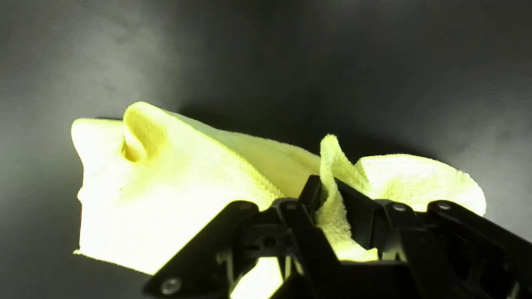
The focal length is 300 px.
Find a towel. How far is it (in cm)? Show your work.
Pixel: (156, 216)
Opposite edges: (79, 190), (472, 179)
Apparent size = √((472 - 79)² + (190 - 179)²) = 393 px
True size ≈ 33.0 cm
Depth = focal length × true size / apparent size = 300 × 33.0 / 393 = 25.2 cm
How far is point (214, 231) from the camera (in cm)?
10.8
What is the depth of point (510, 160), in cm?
23.1
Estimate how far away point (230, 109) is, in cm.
26.3
